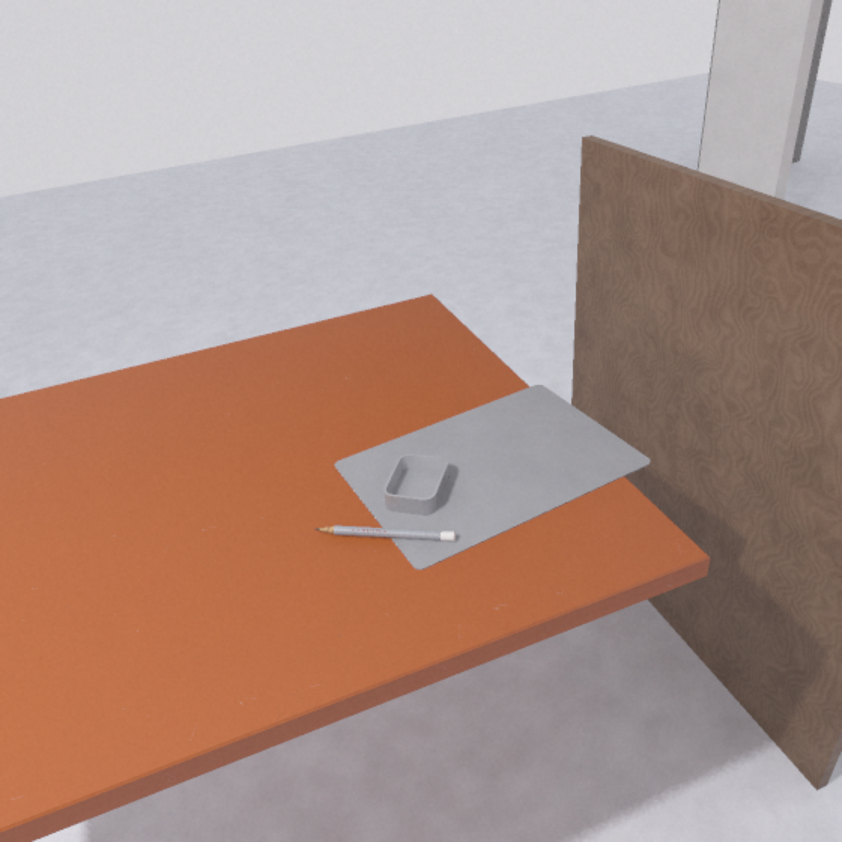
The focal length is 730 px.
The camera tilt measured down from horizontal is 34°.
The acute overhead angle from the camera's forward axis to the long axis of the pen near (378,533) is 77°.
